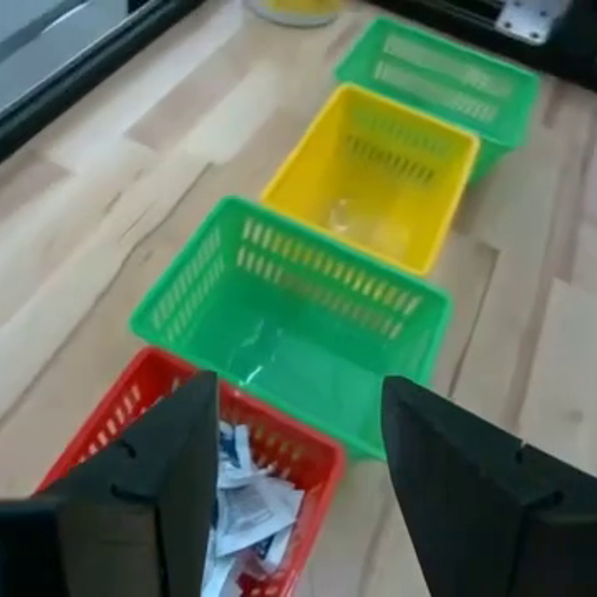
- What distance is the green bin @ (x=274, y=305) from the robot's fingertips in mm? Just the number.
= 249
- What distance is the white packet @ (x=256, y=514) from the robot's fingertips in mm? Just the number.
= 151
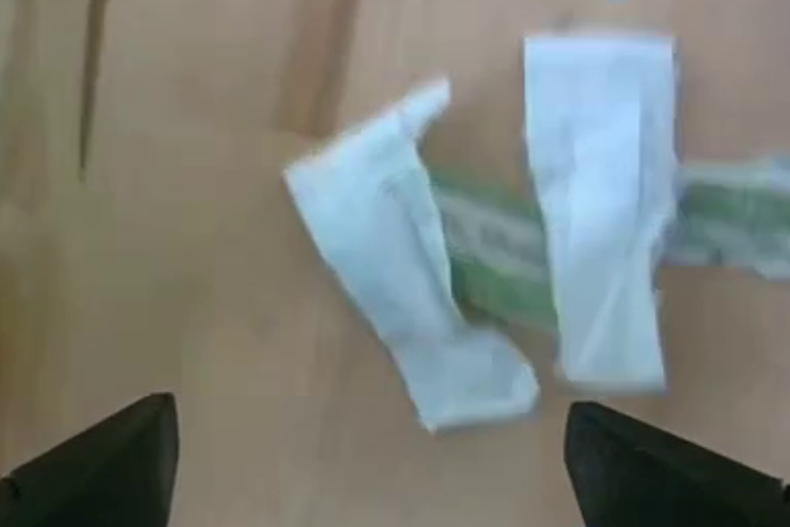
- What distance is the white packet @ (x=360, y=184) from the robot's fingertips in mm? Just the number.
= 41
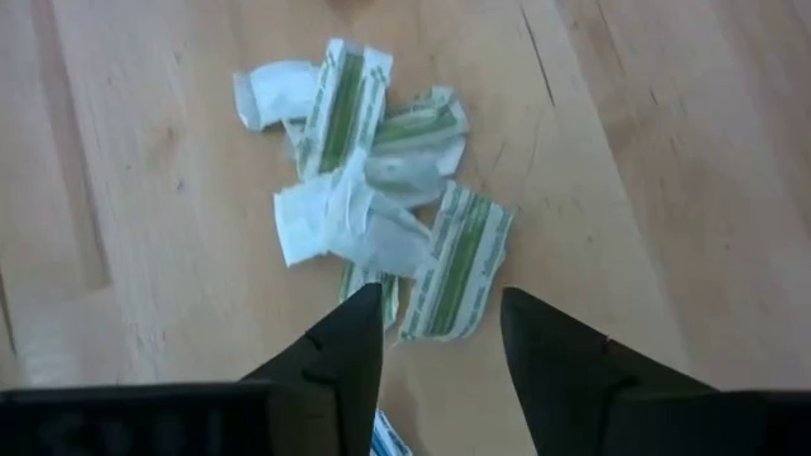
- What distance is the green-printed packet @ (x=472, y=226) from the robot's fingertips in mm? Just the number.
= 27
